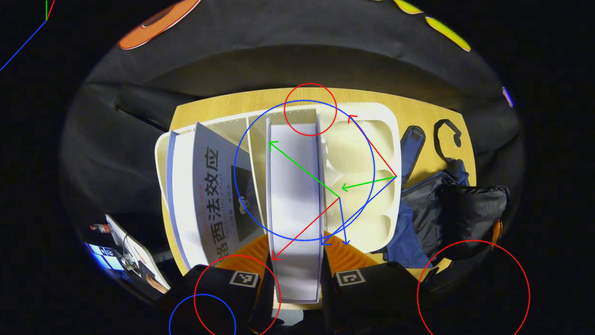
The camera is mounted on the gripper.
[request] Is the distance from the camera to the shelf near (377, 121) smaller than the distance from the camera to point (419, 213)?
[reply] Yes
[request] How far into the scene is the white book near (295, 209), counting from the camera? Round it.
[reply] ~10 centimetres
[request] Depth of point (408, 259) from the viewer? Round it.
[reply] ~24 centimetres
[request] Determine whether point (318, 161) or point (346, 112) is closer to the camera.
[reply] Point (318, 161)
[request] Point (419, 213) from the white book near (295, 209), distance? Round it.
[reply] ~32 centimetres
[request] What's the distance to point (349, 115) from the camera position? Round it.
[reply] ~13 centimetres
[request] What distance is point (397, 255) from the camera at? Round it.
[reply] ~24 centimetres
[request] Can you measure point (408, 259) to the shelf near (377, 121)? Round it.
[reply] ~38 centimetres
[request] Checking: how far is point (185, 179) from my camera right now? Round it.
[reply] ~10 centimetres
